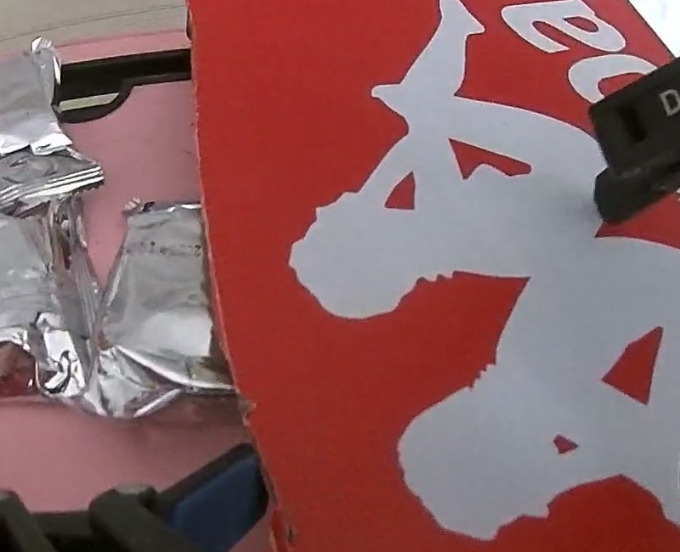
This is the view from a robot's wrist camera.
What depth does the camera see the surface at (194, 250) at? No need to be exact. Use a full sentence.
In this image, the depth of the surface at (194, 250) is roughly 19 cm.

Looking from the camera, how much further away is the surface at (95, 4) than the surface at (116, 241)? No need to be exact. Use a full sentence.
The depth gap between the surface at (116, 241) and the farther surface at (95, 4) is 50 cm.

If I'm looking through this camera, how far away is the surface at (412, 357)? No need to be exact. Use a full sentence.
The camera is separated from the surface at (412, 357) by 17 cm.

I'd like the distance from the camera to the surface at (335, 130). No need to be exact. Use a full sentence.
The surface at (335, 130) is at a depth of 21 cm.

Check which of the surface at (416, 459) and the surface at (114, 195) is farther from the camera. Use a full sentence.
Between the surface at (416, 459) and the surface at (114, 195), the object deeper in the scene is the surface at (114, 195).

Judging from the image, how far is the surface at (335, 130) from the surface at (412, 357)? No need to be exact. Use a full sentence.
Between the surface at (335, 130) and the surface at (412, 357), the distance is 9 cm.

